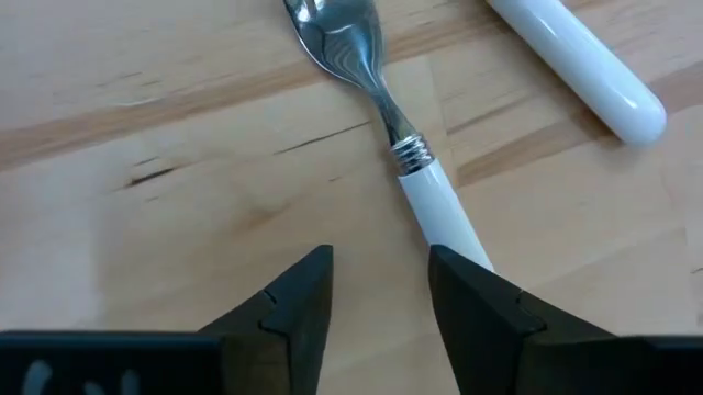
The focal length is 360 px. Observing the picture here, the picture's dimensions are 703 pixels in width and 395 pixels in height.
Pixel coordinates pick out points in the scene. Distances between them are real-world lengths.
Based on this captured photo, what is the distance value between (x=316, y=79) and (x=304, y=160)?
22mm

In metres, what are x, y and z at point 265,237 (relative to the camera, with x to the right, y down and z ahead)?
(-0.025, 0.010, 0.100)

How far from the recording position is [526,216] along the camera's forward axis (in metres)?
0.119

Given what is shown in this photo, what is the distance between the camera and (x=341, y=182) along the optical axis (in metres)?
0.103

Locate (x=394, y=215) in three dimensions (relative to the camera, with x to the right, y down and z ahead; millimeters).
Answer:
(12, 5, 108)

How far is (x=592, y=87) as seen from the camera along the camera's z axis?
0.362 ft

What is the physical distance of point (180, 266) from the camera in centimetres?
9.5

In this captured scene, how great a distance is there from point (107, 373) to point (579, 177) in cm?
13.7

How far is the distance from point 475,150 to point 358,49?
0.155ft

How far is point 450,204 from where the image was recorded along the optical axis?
0.103 m

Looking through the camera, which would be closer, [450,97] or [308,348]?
[308,348]

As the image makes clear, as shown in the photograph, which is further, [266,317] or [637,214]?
[637,214]

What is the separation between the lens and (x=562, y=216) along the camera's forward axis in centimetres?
12.2

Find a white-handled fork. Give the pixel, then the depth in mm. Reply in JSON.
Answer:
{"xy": [417, 165], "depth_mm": 101}

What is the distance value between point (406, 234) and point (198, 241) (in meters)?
0.060

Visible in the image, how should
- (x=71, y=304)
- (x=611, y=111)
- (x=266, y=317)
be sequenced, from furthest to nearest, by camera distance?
(x=611, y=111) → (x=71, y=304) → (x=266, y=317)

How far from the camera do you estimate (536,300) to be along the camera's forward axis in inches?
2.78

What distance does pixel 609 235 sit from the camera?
5.04 inches
